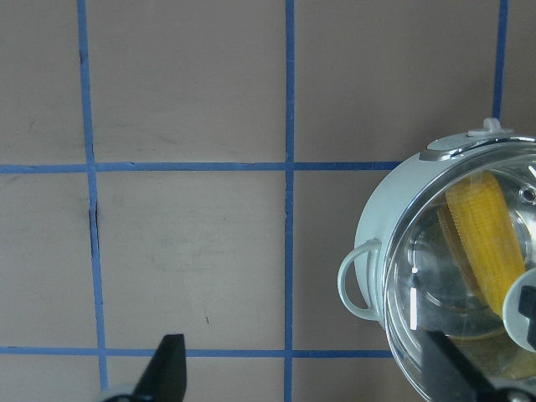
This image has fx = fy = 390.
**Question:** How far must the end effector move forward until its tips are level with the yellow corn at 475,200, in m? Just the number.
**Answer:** 0.213

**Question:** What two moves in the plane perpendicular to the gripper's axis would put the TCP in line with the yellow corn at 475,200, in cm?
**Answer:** 18.3 to the right / 3.7 up

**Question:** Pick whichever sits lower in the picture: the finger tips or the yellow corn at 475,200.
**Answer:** the finger tips

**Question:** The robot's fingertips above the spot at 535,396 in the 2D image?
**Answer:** yes

